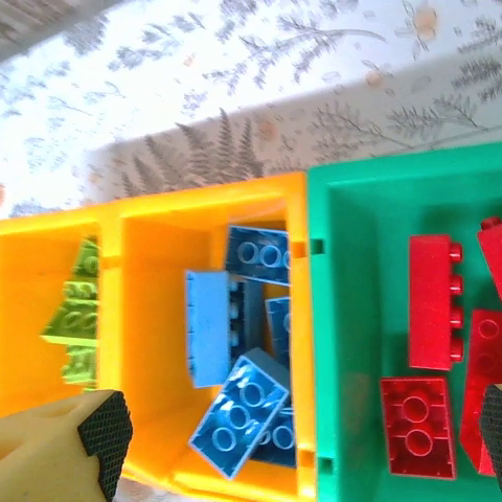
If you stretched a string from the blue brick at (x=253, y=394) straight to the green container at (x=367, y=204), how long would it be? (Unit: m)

0.117 meters

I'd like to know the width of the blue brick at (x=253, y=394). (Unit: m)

0.033 meters

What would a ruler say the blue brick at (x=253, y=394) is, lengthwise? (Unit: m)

0.067 meters

